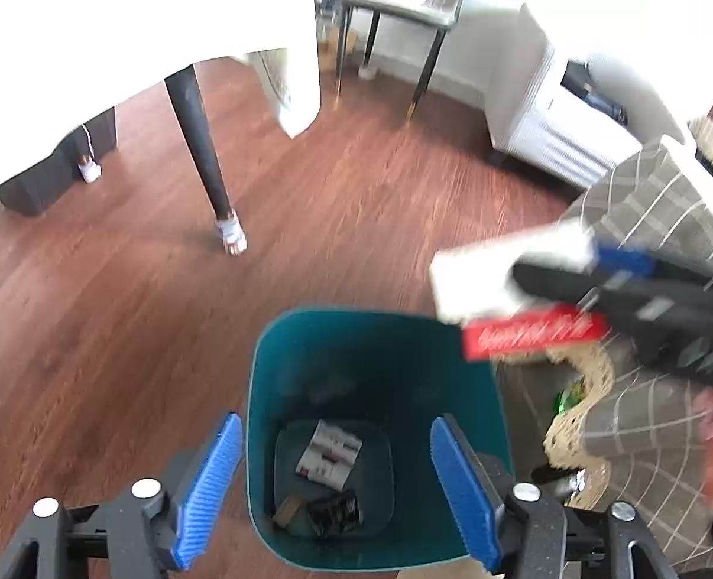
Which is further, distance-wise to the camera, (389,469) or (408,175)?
(408,175)

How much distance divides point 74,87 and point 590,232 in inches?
17.60

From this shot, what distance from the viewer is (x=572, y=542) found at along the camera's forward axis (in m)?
0.058

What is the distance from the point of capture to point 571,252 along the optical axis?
0.152 meters

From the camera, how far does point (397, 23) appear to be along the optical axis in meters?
1.360

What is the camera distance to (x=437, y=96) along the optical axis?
151.0 cm

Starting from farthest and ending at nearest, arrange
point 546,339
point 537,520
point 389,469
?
point 389,469, point 546,339, point 537,520

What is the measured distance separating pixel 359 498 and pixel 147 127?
1192mm

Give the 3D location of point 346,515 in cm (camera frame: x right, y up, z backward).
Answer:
(-1.0, -31.5, -43.8)

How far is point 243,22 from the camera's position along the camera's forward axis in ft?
0.958

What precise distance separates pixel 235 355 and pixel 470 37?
160.8cm

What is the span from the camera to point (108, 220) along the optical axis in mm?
699

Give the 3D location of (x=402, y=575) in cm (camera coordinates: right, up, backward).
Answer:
(7.6, -41.9, -41.3)

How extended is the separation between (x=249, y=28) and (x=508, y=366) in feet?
1.862

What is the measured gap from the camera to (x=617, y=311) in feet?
0.333

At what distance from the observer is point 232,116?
1.059m

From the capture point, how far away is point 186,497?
0.070 metres

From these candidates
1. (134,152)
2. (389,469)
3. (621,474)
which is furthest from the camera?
(134,152)

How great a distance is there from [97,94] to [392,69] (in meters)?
1.687

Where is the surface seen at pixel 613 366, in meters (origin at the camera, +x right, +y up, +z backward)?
(0.252, -0.067, -0.284)

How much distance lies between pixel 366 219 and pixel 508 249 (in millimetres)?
712

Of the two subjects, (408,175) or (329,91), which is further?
(329,91)

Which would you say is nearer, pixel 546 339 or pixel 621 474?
pixel 546 339
